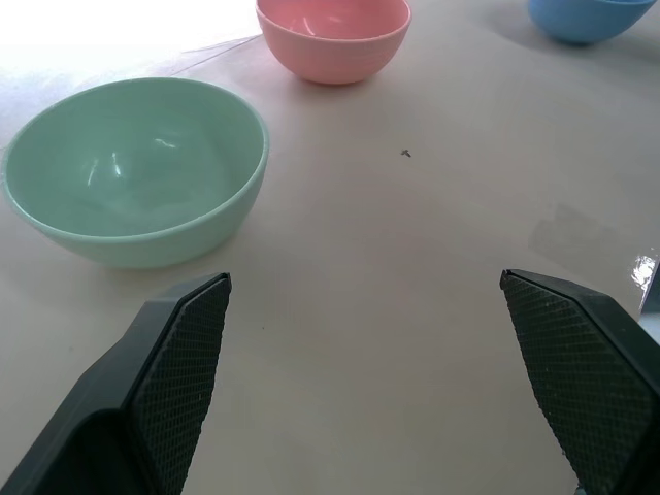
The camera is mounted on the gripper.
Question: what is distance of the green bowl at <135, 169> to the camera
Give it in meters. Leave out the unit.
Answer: 0.259

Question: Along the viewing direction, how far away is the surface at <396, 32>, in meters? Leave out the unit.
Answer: 0.301

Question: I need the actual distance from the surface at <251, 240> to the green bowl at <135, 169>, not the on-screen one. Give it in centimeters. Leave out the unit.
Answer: 9.1

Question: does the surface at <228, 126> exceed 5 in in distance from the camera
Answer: Yes.

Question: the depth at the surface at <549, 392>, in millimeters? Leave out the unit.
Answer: 81

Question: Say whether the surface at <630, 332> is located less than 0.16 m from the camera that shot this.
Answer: Yes.

